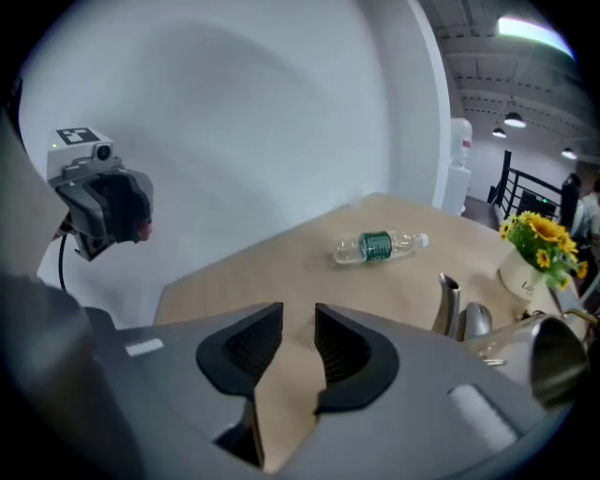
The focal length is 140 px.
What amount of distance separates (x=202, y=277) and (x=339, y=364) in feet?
1.382

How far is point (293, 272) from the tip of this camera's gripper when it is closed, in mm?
216

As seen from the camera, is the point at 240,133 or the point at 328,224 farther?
the point at 328,224

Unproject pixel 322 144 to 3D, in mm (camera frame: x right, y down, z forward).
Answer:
(79, -327, 453)

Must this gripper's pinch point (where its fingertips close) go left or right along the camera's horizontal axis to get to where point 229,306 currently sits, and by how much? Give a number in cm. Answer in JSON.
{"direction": "left", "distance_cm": 14.4}

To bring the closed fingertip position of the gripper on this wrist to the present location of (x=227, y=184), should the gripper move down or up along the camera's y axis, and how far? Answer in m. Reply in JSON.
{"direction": "up", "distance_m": 0.197}

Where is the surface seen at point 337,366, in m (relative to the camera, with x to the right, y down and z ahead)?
(0.022, 0.081, 0.068)

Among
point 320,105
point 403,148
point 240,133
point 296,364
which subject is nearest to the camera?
point 296,364

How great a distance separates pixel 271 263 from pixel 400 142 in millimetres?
993

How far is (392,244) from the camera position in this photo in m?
0.267

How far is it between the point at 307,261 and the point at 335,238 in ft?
0.390

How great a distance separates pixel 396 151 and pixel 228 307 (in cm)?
108.0

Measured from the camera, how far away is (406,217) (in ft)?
1.430

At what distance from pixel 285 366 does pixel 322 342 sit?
135mm

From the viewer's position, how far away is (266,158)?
0.381 meters

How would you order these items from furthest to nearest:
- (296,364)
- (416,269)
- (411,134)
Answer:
(411,134), (416,269), (296,364)

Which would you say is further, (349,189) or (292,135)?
(349,189)

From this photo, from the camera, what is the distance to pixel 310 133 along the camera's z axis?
0.414 m

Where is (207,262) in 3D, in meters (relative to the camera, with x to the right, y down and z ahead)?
(-0.295, 0.082, 0.398)

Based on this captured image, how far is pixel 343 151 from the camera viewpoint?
0.507 m

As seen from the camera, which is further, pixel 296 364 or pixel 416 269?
pixel 416 269

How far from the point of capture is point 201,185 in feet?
1.038

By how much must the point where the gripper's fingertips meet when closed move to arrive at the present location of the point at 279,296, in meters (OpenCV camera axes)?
(-0.035, 0.068, 0.162)

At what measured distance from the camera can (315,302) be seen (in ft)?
0.803

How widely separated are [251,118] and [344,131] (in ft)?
1.177

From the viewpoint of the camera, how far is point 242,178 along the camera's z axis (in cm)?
36.8

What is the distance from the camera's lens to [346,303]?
232 mm
